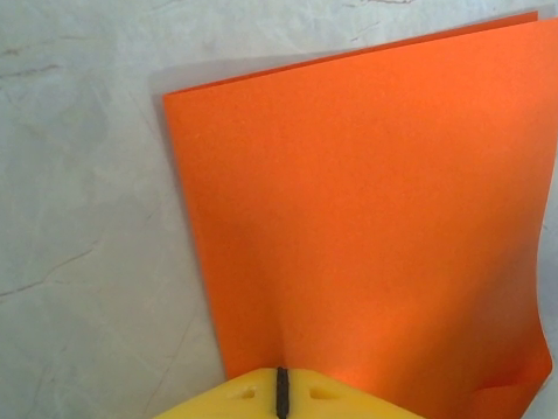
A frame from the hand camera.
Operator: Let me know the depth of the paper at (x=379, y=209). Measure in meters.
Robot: The camera is 0.093m from the paper at (x=379, y=209).
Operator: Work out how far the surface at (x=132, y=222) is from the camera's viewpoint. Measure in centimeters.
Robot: Around 7.2cm.
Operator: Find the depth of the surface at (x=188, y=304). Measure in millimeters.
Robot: Roughly 80mm from the viewpoint.
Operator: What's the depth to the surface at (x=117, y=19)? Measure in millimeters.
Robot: It's about 64mm away.
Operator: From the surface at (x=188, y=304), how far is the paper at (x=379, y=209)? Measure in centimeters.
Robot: That's roughly 4.2cm.
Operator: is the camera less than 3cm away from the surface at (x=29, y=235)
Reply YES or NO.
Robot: NO
